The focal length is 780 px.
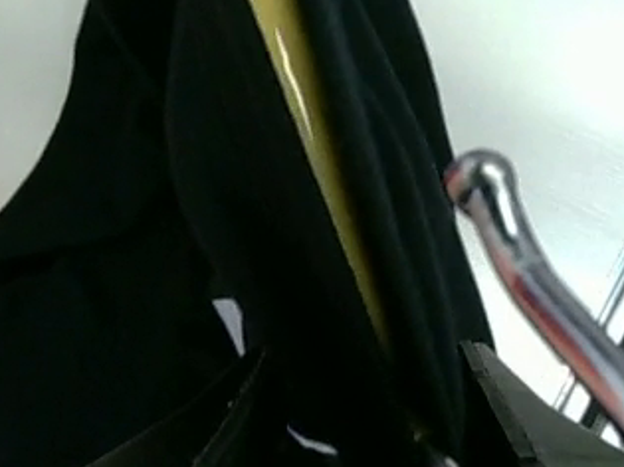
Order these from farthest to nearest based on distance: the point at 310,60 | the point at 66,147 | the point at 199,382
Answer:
the point at 66,147 → the point at 199,382 → the point at 310,60

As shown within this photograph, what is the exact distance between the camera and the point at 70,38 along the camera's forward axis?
0.441 m

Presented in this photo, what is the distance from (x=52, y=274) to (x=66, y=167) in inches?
2.19

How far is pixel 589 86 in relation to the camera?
1.283ft

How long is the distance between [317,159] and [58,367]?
0.300 m

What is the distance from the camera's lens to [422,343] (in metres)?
0.116

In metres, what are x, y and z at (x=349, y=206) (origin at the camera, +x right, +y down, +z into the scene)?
(0.006, -0.004, 0.114)

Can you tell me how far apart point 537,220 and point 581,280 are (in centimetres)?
3.7

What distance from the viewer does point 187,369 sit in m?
0.363

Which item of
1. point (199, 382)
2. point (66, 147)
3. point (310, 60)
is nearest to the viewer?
point (310, 60)

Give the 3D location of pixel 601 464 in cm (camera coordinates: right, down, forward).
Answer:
(3.2, 2.6, 8.2)

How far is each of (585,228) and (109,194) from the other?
0.776ft

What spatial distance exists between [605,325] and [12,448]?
0.288 meters

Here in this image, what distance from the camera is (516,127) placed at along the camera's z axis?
39.3cm

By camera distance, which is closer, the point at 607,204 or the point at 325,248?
the point at 325,248

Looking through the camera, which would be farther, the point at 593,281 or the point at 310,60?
the point at 593,281

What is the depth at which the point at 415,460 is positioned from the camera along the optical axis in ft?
0.373

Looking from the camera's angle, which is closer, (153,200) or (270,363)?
(270,363)

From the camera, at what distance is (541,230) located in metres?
0.380

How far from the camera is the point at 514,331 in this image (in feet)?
1.226

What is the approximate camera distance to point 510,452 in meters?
0.088

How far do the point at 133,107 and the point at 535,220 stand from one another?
0.210 metres

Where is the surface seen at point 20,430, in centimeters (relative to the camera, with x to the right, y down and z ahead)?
(-13.5, 9.2, 37.2)
